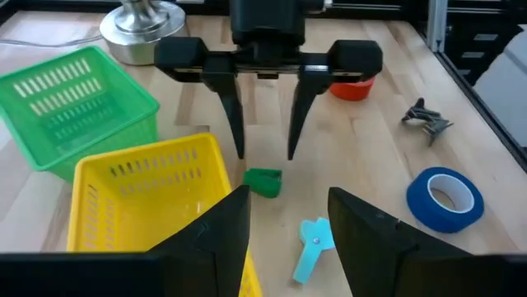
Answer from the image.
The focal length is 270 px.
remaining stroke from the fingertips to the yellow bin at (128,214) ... 11.5 centimeters
